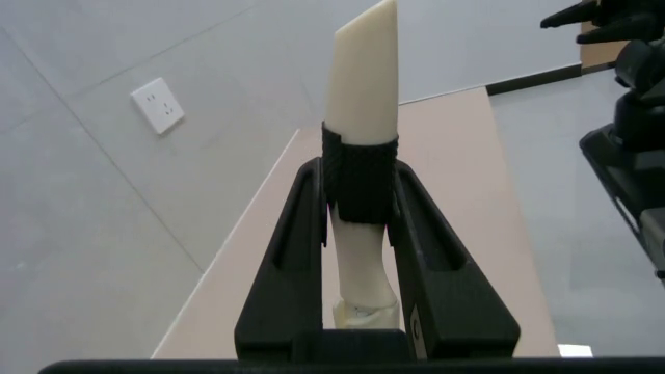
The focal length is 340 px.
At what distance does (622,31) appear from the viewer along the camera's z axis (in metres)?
0.43

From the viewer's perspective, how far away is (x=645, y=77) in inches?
18.14

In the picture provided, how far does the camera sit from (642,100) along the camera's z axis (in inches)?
18.94

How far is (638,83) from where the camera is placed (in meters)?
0.47
